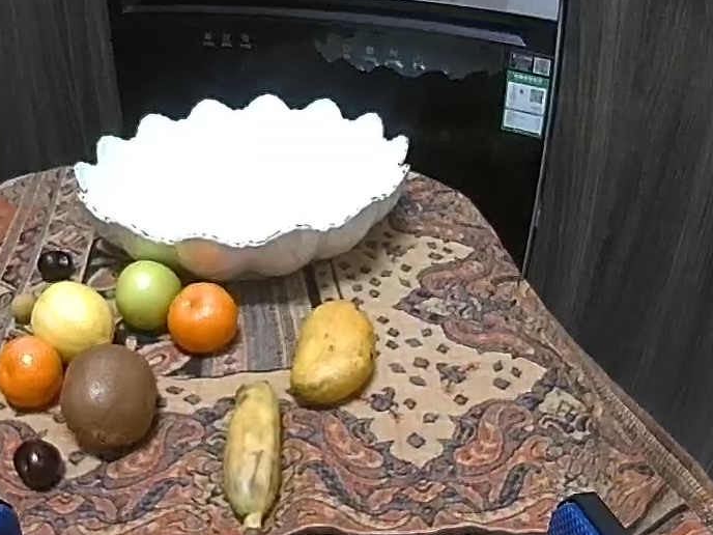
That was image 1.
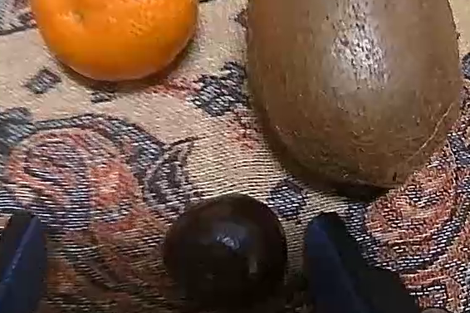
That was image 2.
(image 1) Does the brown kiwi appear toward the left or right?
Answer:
left
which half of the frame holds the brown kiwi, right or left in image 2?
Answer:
right
